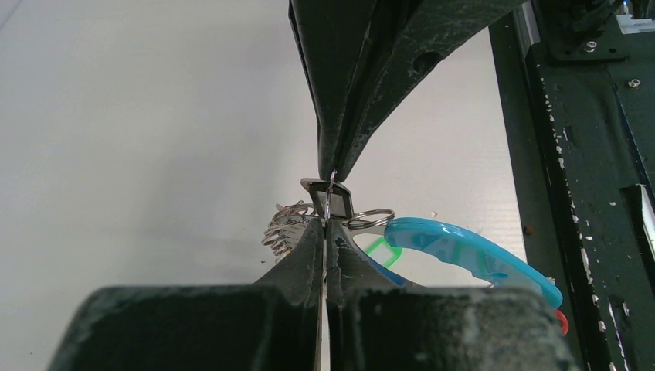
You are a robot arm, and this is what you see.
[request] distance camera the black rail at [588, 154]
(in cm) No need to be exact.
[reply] 29
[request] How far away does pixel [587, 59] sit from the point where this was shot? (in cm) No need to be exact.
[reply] 33
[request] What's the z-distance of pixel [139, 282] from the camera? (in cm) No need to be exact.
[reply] 30
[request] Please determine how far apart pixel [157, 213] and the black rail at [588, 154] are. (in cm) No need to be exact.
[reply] 40
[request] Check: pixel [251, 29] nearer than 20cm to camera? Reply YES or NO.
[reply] NO
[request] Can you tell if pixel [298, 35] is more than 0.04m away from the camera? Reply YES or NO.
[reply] YES
